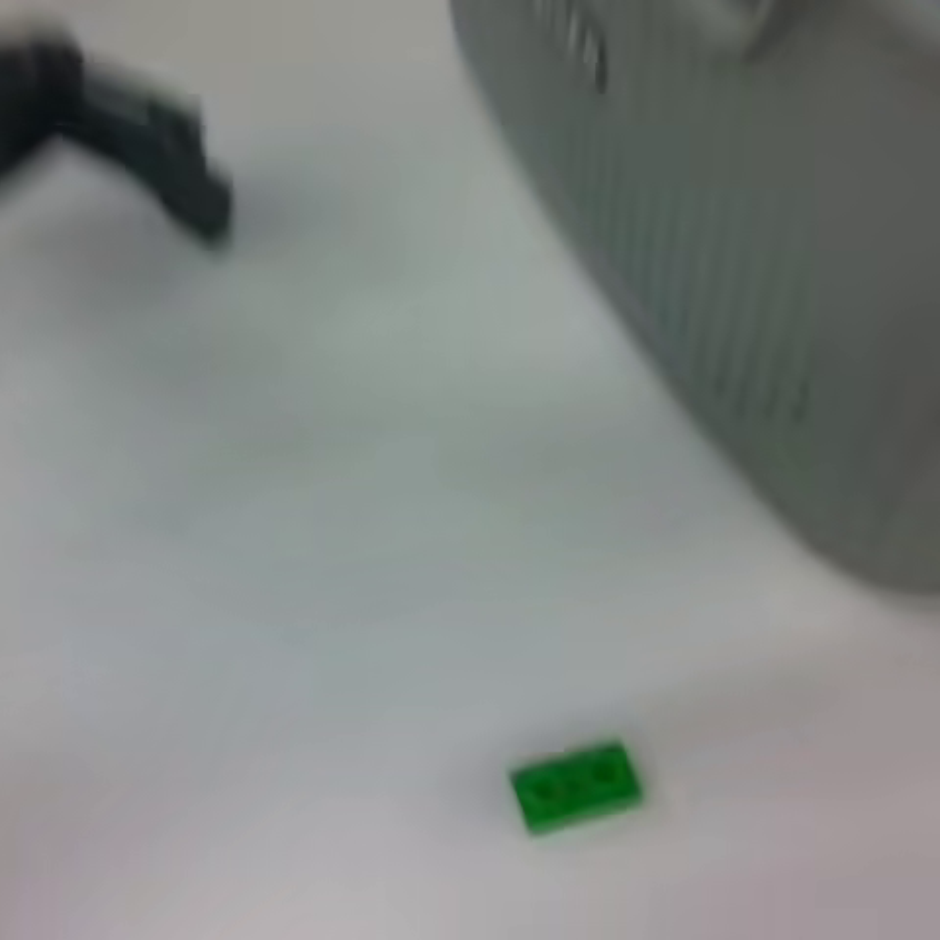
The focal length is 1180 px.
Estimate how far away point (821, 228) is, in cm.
25.3
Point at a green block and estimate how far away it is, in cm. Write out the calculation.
Location: (584, 784)
Edges: (520, 804), (635, 770)
Span in pixels = √((635 - 520)² + (804 - 770)²) = 120 px
Physical span ≈ 3.4 cm
Distance = focal length · physical span / span in pixels = 1180 · 3.4 / 120 = 33.4 cm
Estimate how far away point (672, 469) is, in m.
0.40
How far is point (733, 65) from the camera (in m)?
0.26
